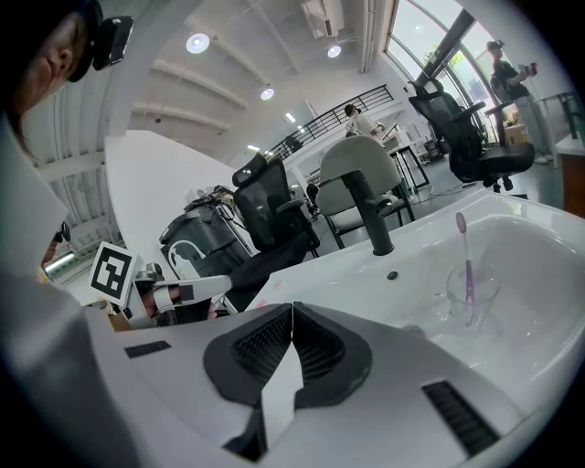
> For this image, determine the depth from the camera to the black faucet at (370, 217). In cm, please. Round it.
I'd estimate 24 cm.
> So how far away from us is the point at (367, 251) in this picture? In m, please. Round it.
Depth: 0.31 m.
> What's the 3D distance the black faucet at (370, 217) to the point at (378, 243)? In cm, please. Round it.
Estimated: 6 cm.
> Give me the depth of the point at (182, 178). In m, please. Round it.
Estimated at 2.15 m.
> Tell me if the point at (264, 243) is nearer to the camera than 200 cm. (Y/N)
Y.
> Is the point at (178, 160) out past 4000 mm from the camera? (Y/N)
N.
